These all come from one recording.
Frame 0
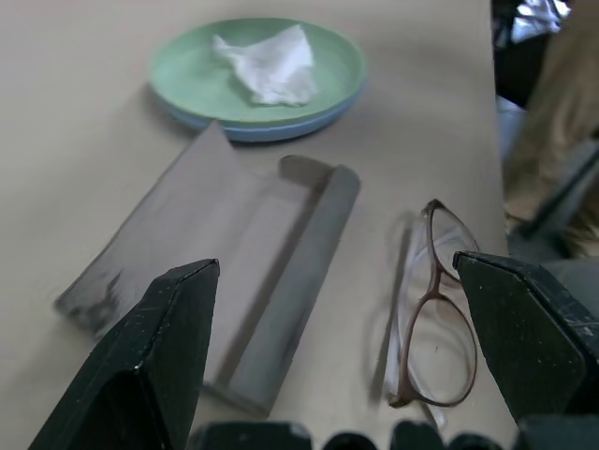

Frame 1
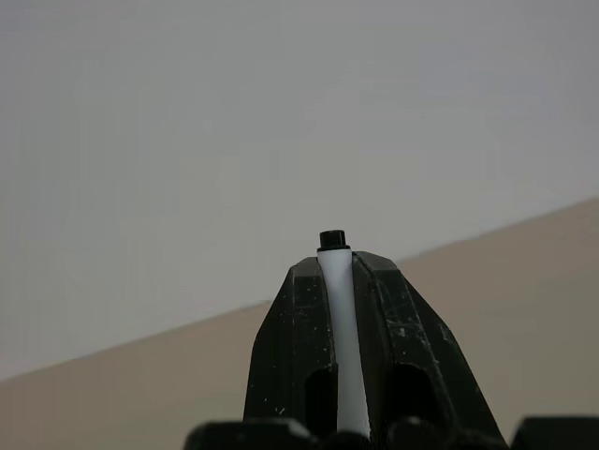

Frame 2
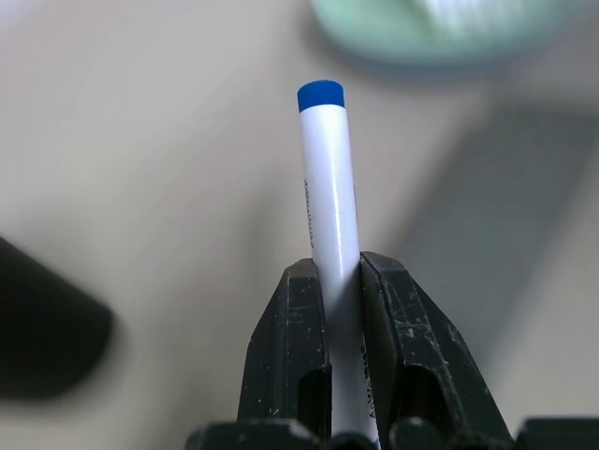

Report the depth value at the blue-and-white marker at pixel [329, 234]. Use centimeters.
about 9.2 centimeters

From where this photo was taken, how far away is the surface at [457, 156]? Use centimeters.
about 19.4 centimeters

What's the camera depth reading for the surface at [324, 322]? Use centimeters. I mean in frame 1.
about 6.7 centimeters

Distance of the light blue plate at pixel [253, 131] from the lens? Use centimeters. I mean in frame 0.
about 25.9 centimeters

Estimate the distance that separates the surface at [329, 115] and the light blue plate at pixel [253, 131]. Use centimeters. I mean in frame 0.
about 6.0 centimeters

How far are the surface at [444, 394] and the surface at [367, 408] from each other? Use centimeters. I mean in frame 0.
about 3.6 centimeters

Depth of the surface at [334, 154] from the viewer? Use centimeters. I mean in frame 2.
about 9.5 centimeters

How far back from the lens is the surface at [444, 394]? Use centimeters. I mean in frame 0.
about 17.0 centimeters

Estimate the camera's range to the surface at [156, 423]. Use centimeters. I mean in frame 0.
about 6.3 centimeters

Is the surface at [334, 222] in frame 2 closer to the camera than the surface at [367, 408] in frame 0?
yep

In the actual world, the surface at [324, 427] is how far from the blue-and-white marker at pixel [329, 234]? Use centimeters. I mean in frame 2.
about 4.4 centimeters

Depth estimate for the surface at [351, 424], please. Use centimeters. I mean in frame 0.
about 16.7 centimeters

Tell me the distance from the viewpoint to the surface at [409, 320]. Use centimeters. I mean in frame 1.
about 6.6 centimeters

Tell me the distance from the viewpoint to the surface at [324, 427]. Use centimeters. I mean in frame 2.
about 6.3 centimeters

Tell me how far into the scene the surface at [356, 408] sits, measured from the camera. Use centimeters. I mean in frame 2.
about 8.8 centimeters

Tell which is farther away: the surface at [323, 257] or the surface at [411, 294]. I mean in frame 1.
the surface at [323, 257]

